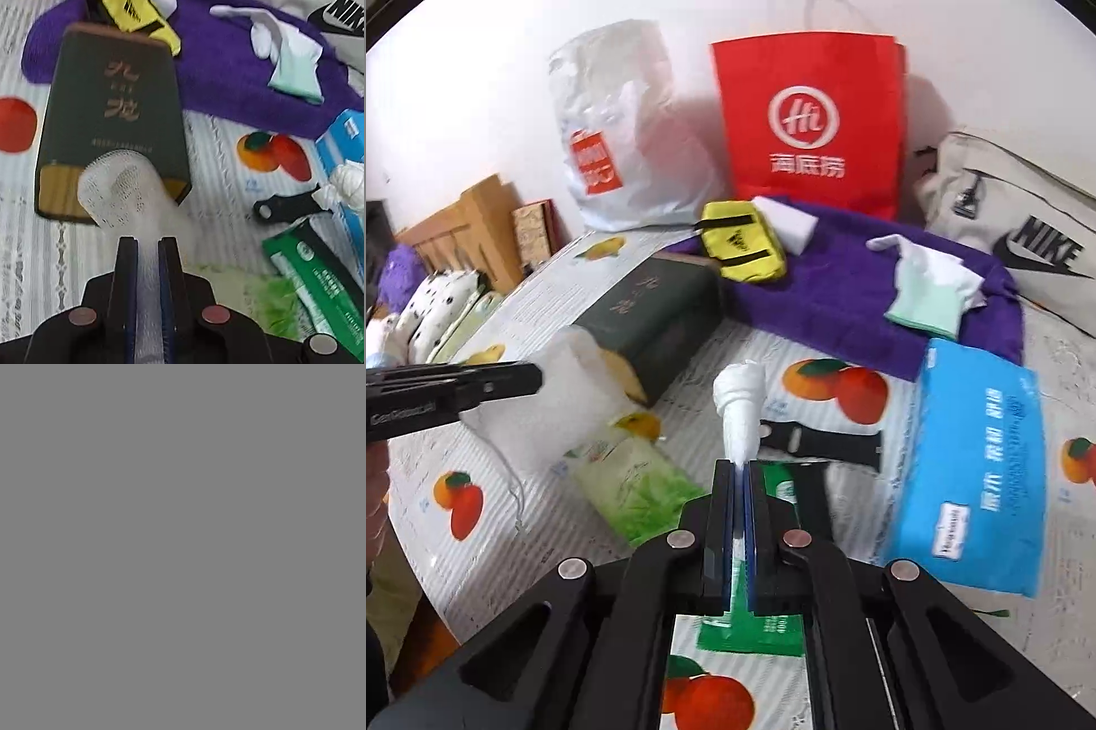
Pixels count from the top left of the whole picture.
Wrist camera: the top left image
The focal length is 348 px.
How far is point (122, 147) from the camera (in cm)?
17.2
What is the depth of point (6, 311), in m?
0.16
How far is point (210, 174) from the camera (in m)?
0.26
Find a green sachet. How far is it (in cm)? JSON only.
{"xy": [321, 280], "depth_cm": 22.4}
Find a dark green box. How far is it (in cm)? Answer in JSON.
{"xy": [115, 112], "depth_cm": 18.4}
